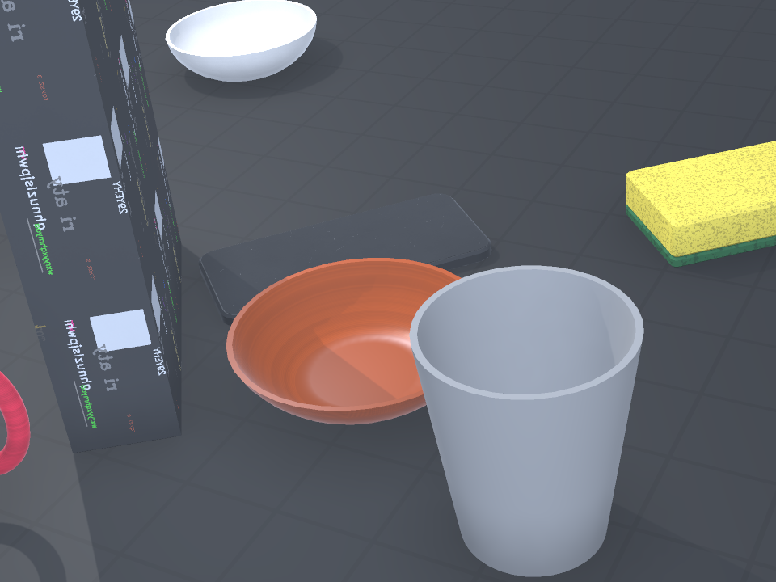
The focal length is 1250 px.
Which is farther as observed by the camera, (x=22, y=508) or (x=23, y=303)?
(x=23, y=303)

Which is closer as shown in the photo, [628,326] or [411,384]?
[628,326]

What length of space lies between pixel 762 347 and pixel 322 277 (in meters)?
0.23

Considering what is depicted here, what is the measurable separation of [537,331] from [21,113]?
0.23 meters

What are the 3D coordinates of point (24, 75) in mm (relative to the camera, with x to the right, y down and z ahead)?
(-146, -86, 501)

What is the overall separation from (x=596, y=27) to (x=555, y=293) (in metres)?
0.53

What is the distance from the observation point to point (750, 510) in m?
0.53

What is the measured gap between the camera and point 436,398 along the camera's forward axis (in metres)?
0.47

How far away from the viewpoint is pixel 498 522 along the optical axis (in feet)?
1.62

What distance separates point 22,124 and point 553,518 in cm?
26.7

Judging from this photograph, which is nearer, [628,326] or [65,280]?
[628,326]

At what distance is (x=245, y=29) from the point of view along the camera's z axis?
102.2 cm

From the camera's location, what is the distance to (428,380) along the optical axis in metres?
0.47

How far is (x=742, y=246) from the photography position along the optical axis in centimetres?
69.5

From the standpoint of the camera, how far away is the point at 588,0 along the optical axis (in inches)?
41.14

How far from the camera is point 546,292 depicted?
517 mm

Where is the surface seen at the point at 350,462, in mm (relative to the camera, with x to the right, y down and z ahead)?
(-17, 80, 580)

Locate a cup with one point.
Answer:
[537,444]
